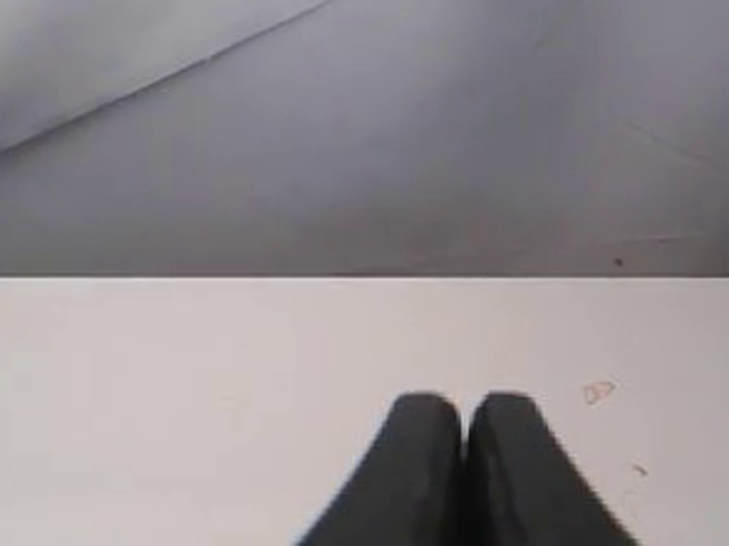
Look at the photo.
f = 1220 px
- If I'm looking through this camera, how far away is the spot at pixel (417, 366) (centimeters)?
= 62.1
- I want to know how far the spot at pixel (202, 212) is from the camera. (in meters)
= 0.948
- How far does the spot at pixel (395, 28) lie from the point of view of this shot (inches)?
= 33.9
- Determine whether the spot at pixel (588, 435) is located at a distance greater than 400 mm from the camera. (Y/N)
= Y
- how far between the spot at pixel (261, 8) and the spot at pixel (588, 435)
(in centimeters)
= 43.9
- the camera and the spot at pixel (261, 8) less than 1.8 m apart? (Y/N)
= Y
